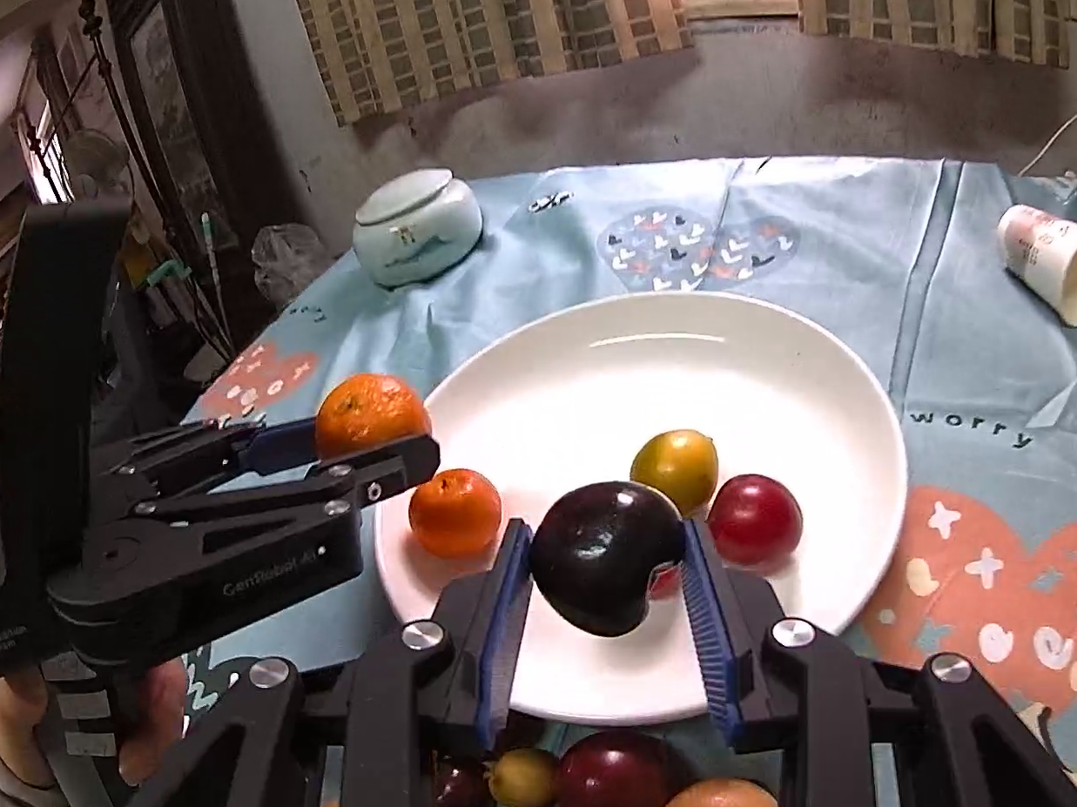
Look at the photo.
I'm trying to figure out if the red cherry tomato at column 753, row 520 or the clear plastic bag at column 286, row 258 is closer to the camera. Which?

Going with the red cherry tomato.

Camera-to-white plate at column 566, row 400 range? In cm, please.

The white plate at column 566, row 400 sits about 32.0 cm away.

